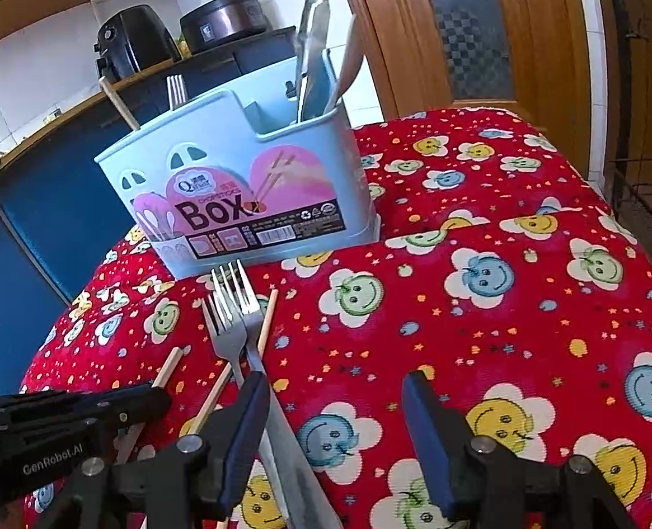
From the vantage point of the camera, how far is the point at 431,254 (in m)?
0.195

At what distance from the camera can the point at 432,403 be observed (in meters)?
0.091

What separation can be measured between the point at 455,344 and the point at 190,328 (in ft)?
0.572

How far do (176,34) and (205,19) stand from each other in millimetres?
433

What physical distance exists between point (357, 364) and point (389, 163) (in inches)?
9.54

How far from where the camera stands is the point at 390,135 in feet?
1.242

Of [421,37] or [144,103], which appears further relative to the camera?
[421,37]

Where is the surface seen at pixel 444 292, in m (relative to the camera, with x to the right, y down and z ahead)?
(0.064, 0.015, 0.179)

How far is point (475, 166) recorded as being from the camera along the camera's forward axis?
29.0 cm

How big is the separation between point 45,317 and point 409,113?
139.4cm

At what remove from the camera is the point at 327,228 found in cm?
22.9

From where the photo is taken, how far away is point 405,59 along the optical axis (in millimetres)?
1139

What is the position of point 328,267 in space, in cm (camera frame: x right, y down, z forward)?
(0.1, 0.2, 22.1)

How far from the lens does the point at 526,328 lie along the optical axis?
14.3cm

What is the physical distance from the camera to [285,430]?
146mm

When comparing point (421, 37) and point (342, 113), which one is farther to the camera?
point (421, 37)

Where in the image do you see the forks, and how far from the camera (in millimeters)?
(249, 346), 194 millimeters

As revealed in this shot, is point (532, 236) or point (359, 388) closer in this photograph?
point (359, 388)
